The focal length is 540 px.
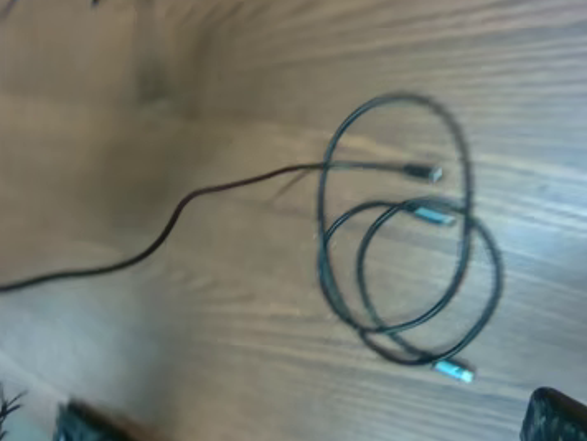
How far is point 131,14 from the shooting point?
24.31 inches

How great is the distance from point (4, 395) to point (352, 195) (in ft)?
1.937

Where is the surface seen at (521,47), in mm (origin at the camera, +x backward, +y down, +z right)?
(-408, -130, 171)

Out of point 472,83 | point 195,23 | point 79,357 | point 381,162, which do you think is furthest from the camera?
point 79,357

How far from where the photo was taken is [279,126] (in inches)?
20.18

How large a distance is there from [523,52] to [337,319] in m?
0.262

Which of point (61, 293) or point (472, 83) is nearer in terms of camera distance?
point (472, 83)

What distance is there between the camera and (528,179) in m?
0.405

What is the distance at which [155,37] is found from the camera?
597 mm

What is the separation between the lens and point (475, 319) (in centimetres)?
42.2

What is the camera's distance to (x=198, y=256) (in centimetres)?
55.9

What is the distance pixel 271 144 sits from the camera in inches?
20.38

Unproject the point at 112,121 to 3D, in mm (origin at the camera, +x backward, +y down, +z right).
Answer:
(-628, -118, -216)

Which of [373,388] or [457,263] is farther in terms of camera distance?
[373,388]

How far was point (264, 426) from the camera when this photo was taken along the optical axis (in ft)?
1.691

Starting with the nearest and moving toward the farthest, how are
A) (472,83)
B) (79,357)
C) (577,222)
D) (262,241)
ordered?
(577,222)
(472,83)
(262,241)
(79,357)

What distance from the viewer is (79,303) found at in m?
0.653

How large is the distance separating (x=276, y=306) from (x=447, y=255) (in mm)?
169

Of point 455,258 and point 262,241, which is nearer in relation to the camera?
point 455,258

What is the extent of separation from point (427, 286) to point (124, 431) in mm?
397

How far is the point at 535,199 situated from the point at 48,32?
63.2 cm

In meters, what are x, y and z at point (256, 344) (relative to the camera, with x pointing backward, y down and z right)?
(-0.521, 0.120, -0.037)

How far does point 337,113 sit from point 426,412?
0.264 metres
